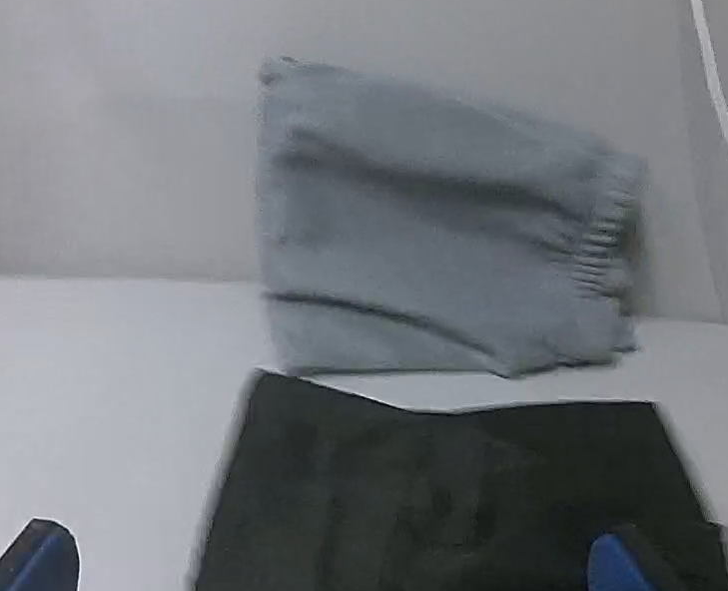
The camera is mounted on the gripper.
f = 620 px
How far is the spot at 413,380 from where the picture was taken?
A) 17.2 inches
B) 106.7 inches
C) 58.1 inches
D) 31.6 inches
A
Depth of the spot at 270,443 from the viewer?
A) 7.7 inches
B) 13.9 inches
B
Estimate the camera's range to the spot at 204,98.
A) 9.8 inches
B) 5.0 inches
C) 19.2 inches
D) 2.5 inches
C
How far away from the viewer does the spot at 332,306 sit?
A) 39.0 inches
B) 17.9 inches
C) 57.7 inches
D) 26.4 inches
B
